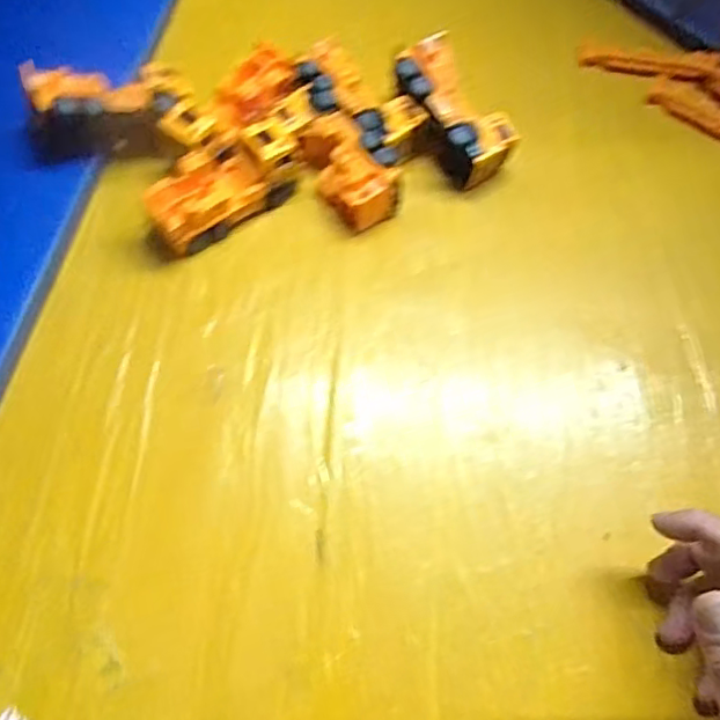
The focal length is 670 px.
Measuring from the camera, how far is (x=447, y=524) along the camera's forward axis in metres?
0.37

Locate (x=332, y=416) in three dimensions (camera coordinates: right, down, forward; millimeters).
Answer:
(-16, 33, 393)

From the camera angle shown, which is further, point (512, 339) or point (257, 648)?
point (512, 339)

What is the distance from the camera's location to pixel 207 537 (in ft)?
1.20

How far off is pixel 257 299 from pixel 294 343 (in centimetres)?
4.0

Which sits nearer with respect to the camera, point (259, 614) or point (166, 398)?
point (259, 614)

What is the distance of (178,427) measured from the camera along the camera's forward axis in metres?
0.39

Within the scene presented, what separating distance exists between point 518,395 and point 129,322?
24.4 centimetres

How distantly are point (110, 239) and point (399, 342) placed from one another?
0.20m

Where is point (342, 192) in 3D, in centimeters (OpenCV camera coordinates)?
(-1.2, -11.0, 44.1)

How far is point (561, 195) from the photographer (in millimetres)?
477

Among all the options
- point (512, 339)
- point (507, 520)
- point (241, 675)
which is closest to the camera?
point (241, 675)

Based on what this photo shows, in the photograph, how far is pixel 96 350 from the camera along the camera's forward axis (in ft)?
1.35

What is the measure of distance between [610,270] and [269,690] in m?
0.33

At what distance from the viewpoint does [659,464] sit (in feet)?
1.28

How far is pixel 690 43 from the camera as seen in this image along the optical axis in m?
0.52

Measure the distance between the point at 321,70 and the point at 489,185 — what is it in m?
0.14

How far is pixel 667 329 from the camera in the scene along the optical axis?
16.97 inches

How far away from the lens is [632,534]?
0.37 meters

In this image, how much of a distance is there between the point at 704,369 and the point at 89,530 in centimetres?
37.6

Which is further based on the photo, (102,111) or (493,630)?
(102,111)

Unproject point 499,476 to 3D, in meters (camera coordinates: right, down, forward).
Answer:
(0.080, 0.067, 0.384)

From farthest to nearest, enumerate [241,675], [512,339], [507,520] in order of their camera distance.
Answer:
[512,339] > [507,520] > [241,675]
